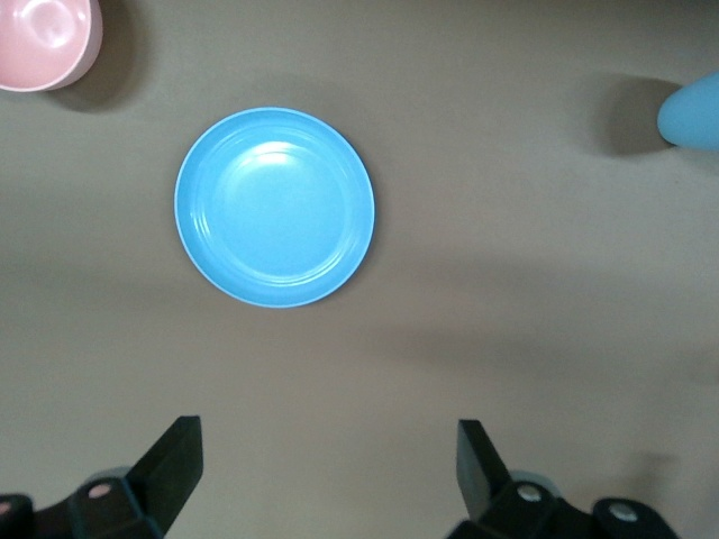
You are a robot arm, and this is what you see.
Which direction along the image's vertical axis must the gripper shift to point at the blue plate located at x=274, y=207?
up
